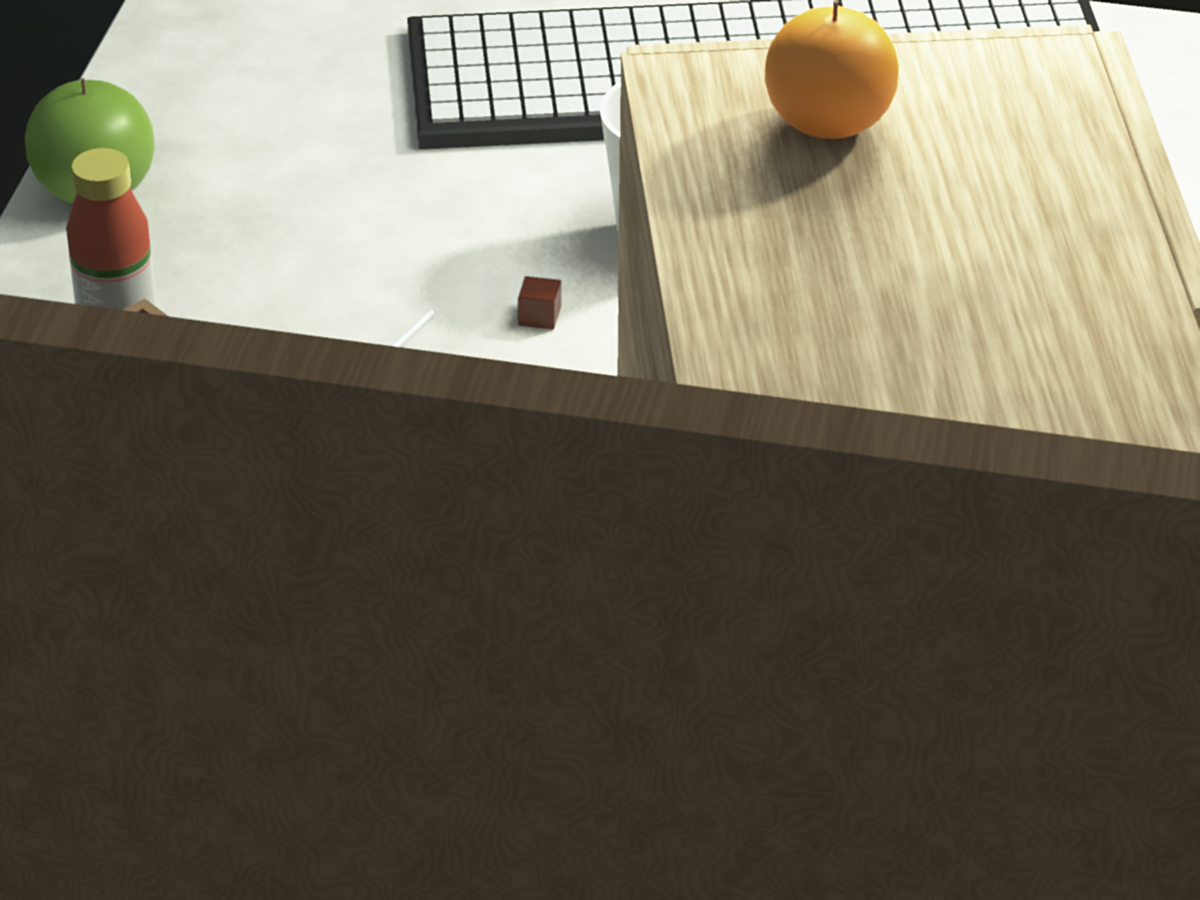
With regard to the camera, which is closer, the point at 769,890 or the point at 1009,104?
the point at 769,890

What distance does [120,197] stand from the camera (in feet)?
5.927

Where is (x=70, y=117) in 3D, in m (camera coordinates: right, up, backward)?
(-0.306, 0.192, -1.956)

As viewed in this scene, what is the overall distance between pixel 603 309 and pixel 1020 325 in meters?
0.489

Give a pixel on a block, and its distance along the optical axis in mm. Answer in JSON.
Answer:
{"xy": [539, 302], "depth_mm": 1901}

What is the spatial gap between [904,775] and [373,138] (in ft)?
3.642

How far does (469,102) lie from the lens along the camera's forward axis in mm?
2055

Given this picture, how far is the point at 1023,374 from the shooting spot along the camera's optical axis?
1.448 metres

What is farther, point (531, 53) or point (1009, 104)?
point (531, 53)

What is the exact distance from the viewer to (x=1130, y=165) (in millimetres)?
1565

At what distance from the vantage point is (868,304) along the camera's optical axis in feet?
4.870

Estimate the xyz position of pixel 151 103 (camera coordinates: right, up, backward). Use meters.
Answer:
(-0.276, 0.213, -2.082)

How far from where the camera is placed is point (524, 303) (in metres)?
1.903

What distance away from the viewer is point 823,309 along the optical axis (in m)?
1.481

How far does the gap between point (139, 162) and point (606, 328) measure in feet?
0.971

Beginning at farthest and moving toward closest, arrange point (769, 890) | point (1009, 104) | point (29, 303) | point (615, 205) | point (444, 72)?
point (444, 72) → point (615, 205) → point (1009, 104) → point (769, 890) → point (29, 303)

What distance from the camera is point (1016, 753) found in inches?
39.05

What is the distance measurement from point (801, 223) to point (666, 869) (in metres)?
0.534
